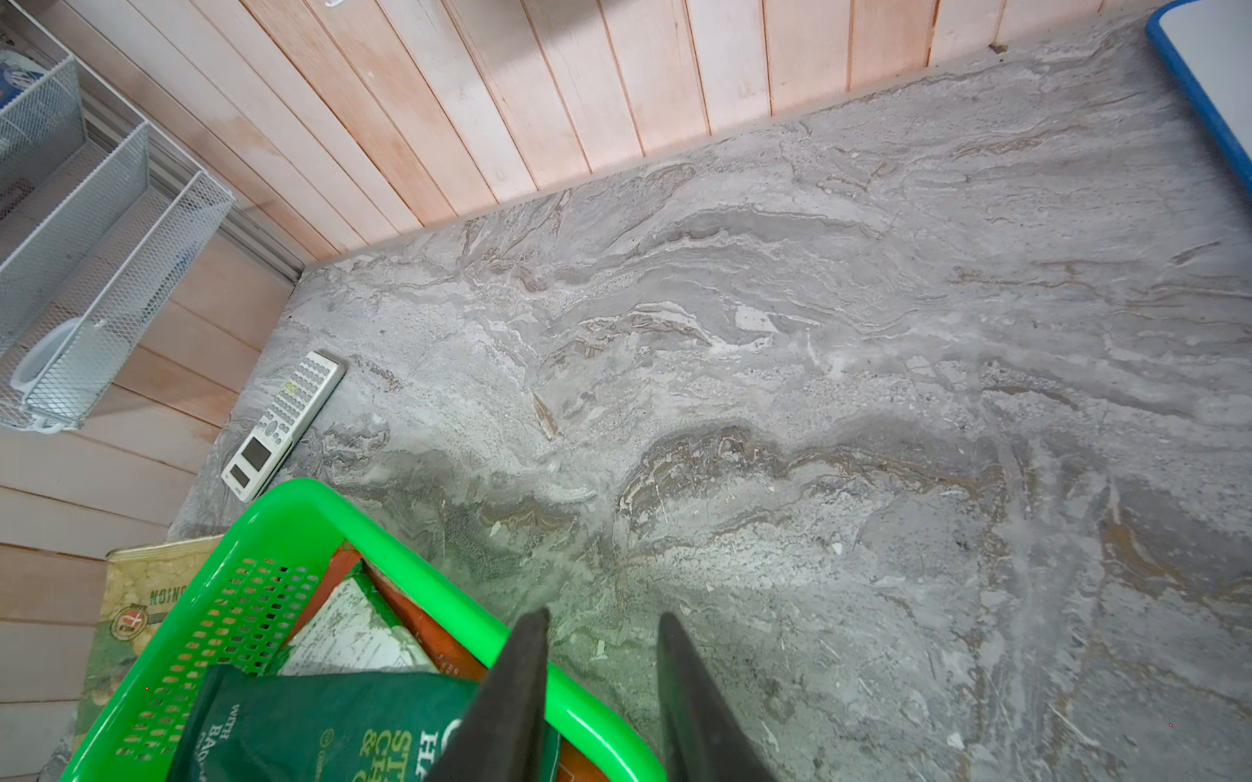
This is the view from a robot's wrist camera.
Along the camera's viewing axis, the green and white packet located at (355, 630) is 0.297 m out.
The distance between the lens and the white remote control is 0.521 m.
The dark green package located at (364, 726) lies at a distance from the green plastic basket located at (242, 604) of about 0.160 m.
